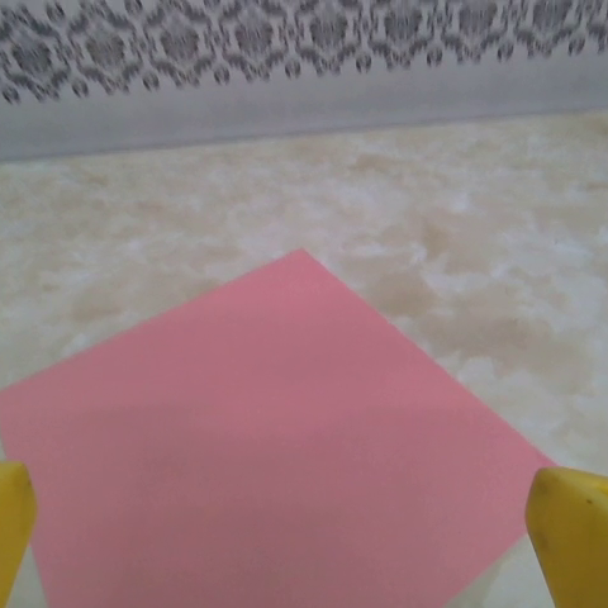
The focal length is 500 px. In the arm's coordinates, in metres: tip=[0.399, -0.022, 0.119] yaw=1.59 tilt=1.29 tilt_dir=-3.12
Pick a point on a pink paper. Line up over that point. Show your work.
Pink paper: at (257, 449)
Where the gripper would land: below the image
Offset right in the image ≈ -0.011 m
Offset up in the image ≈ 0.071 m
Image right, in the arm's axes = (cos(yaw), sin(yaw)) = (cos(1.59), sin(1.59)) = (-0.019, 1.000)
Image up, in the arm's axes = (-sin(yaw), cos(yaw)) = (-1.000, -0.019)
Move = offset right * image right + offset up * image up = -0.011 * (-0.019, 1.000) + 0.071 * (-1.000, -0.019) = (-0.071, -0.012) m
Goal = tip + move = (0.399, -0.022) + (-0.071, -0.012) = (0.328, -0.034) m
Length of the move = sqrt((-0.071)^2 + (-0.012)^2) = 0.072 m
Lined up before moving (within 0.02 m)? 0.072 >= 0.02, so no
